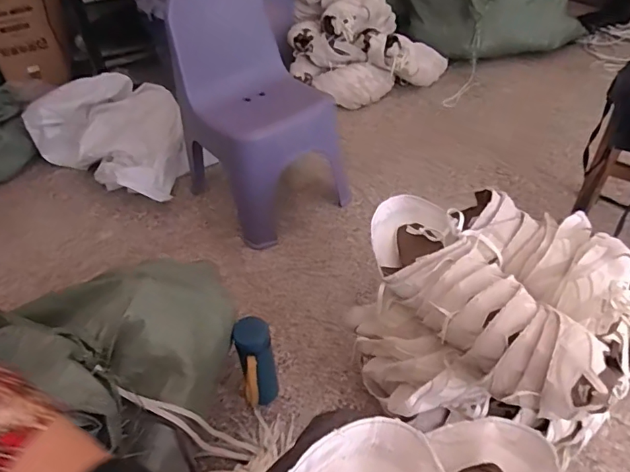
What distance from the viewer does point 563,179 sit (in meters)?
1.406

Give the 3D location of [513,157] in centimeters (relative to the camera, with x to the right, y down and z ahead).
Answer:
(62.7, -24.9, 150.3)

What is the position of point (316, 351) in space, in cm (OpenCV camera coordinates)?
(0.2, 24.8, 102.7)

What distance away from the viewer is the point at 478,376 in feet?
2.249

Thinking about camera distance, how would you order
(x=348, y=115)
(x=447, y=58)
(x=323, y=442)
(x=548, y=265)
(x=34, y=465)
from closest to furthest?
1. (x=34, y=465)
2. (x=323, y=442)
3. (x=548, y=265)
4. (x=348, y=115)
5. (x=447, y=58)

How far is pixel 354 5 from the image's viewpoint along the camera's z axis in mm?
1682

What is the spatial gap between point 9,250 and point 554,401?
1.247 metres

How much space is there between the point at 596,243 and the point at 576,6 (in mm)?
2019

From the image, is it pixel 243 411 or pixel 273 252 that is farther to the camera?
pixel 273 252

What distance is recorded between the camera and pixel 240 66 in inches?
44.85

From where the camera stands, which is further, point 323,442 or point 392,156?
point 392,156

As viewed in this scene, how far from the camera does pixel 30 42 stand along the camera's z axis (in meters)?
1.413

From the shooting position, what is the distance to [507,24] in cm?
178.5

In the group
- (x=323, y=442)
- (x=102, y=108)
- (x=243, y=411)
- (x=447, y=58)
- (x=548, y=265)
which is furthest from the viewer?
(x=447, y=58)

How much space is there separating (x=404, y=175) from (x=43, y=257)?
3.320 ft

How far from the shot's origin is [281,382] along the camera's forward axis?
97.1 centimetres

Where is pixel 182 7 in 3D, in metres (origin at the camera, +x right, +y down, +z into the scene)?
(-0.292, -0.505, 1.044)

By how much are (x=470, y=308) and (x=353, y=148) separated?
0.901 m

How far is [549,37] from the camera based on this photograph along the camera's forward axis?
6.137 ft

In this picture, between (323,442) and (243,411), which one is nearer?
(323,442)

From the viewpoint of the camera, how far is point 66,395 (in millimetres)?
573

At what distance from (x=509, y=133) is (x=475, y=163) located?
0.214 m

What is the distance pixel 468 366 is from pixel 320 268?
0.544 m
